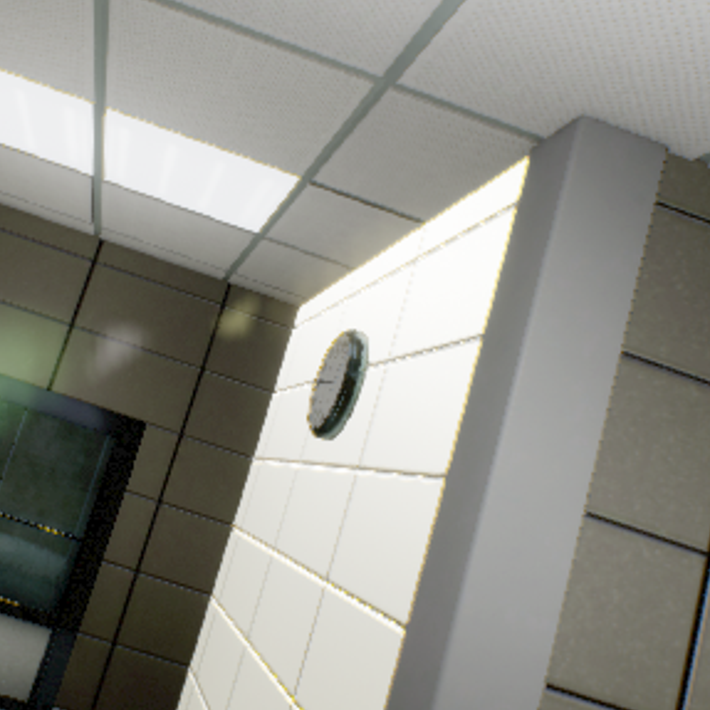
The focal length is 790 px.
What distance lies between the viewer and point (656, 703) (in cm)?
254

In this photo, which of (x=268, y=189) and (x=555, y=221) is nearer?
(x=555, y=221)

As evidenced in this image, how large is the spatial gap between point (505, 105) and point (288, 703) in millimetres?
2519

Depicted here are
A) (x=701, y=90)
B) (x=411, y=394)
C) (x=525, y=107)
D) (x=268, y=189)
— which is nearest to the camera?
(x=701, y=90)

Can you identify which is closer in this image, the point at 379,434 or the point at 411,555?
the point at 411,555

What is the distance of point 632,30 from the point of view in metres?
2.23

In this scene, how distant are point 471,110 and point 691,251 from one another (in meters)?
0.81

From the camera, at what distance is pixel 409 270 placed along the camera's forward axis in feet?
12.6

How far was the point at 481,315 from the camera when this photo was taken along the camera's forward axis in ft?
9.60

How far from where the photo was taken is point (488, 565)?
7.84ft

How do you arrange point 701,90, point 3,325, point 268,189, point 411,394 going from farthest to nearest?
point 3,325, point 268,189, point 411,394, point 701,90

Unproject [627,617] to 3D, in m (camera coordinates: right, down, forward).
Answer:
(0.75, 0.75, 2.54)

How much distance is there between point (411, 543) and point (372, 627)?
350 mm

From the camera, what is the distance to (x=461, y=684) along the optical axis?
7.63ft

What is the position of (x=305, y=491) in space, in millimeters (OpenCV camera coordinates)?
(-292, 711, 4229)

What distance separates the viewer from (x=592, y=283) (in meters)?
2.60

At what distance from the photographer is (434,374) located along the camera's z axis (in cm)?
314

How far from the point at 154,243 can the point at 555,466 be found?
361 centimetres

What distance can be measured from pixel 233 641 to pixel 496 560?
2657 millimetres

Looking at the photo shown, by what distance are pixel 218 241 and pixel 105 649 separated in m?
2.90

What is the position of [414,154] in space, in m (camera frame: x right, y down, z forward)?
(0.20, -0.78, 3.17)

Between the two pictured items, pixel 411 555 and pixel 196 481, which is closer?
pixel 411 555

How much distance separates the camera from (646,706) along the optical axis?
2530 mm
